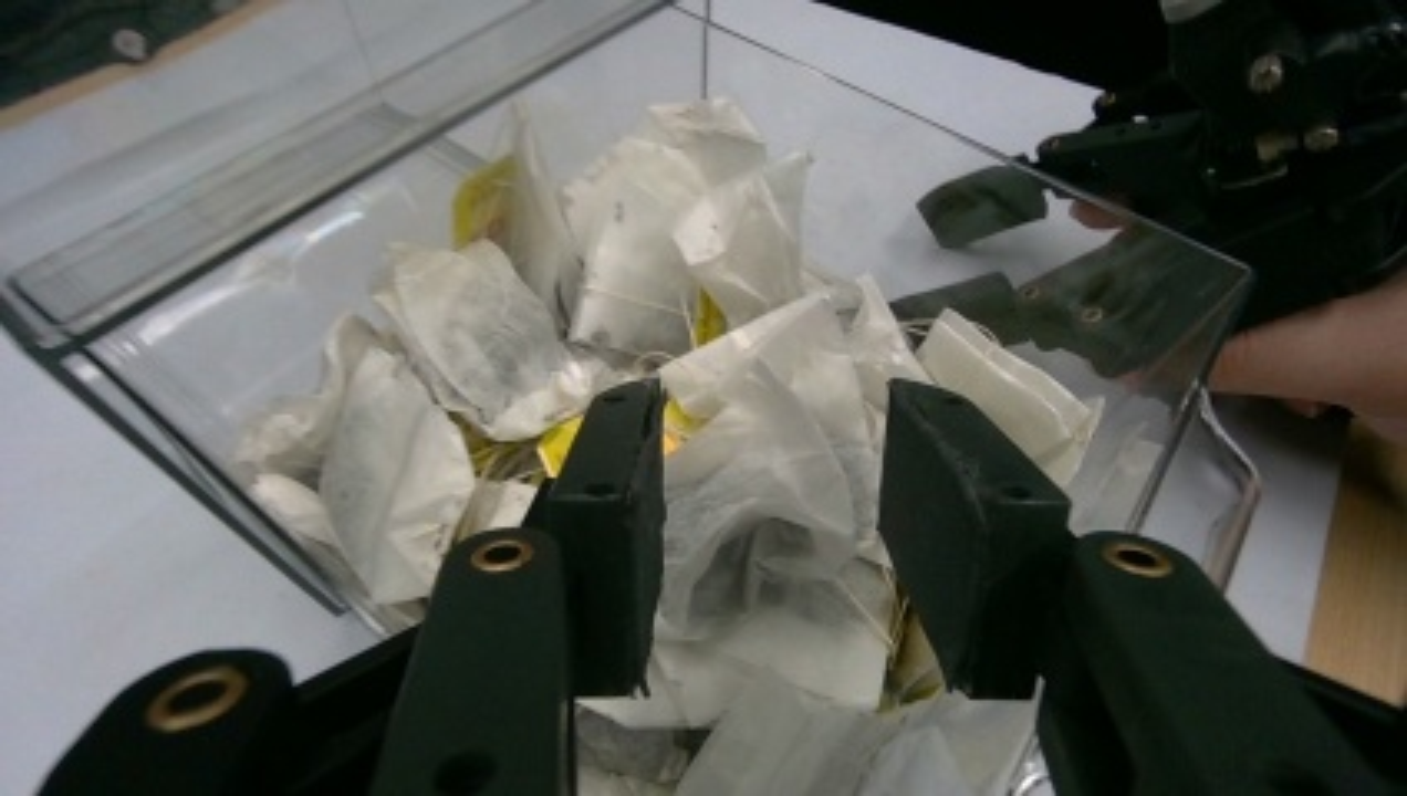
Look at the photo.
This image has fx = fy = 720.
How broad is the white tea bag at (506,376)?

1.2 in

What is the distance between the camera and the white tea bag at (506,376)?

6.3 in

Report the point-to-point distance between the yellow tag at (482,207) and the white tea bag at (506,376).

1.9 in

